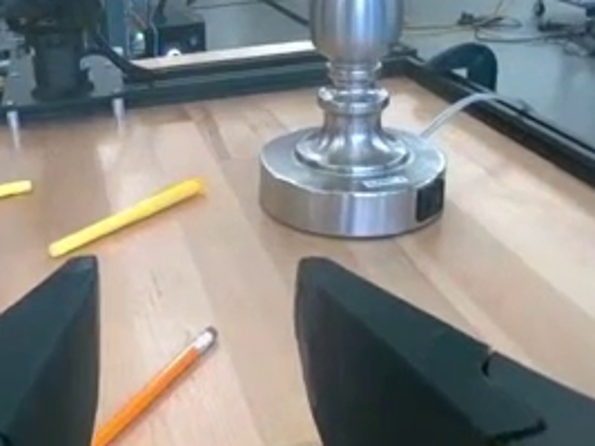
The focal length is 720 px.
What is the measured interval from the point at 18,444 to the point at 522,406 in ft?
0.151

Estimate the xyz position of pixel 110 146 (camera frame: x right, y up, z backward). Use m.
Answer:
(-0.165, 0.068, -0.623)

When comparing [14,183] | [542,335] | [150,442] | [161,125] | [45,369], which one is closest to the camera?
[45,369]

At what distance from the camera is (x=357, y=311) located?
3.66 inches

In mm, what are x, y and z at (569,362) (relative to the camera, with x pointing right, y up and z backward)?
(121, -63, -372)

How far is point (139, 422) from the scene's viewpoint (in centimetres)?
31.6

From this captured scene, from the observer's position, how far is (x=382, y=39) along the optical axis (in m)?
0.459

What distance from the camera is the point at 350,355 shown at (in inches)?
3.67

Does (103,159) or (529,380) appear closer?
(529,380)

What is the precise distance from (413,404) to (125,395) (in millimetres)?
276

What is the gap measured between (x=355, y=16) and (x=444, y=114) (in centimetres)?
22.1

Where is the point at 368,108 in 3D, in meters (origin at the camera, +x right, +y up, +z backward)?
(0.043, 0.074, -0.485)

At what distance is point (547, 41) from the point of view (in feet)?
13.265

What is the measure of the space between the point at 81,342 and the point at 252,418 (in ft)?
0.796

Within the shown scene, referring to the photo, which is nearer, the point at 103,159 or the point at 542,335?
the point at 542,335

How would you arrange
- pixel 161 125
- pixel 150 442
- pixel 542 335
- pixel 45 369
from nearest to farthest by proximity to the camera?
1. pixel 45 369
2. pixel 150 442
3. pixel 542 335
4. pixel 161 125

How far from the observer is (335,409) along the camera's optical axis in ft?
0.324

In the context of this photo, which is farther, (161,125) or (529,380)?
(161,125)

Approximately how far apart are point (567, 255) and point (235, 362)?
214 millimetres

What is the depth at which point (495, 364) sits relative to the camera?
8.1 cm

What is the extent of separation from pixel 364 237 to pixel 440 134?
0.195 metres

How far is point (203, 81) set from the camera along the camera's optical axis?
0.739 m

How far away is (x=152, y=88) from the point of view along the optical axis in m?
0.724
